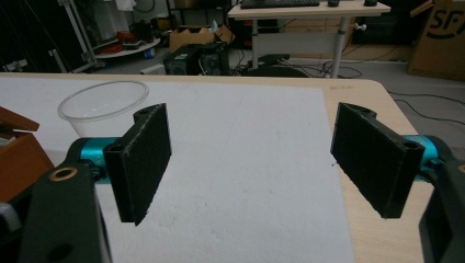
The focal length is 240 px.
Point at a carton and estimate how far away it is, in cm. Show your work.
Location: (188, 35)
Edges: (170, 40), (229, 31)
Size in the image = sqrt((229 - 170)^2 + (40 - 31)^2) = 60 px
Real size ≈ 66.2 cm
Depth = focal length * real size / size in the image = 240 * 66.2 / 60 = 264.8 cm
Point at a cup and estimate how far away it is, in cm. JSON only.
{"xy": [98, 109], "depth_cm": 22.0}
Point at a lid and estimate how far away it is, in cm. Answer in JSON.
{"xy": [13, 122], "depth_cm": 22.3}
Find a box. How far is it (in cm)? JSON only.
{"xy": [24, 161], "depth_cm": 23.3}
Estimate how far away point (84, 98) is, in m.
0.212
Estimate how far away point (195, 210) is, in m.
0.212
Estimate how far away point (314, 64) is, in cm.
237.6
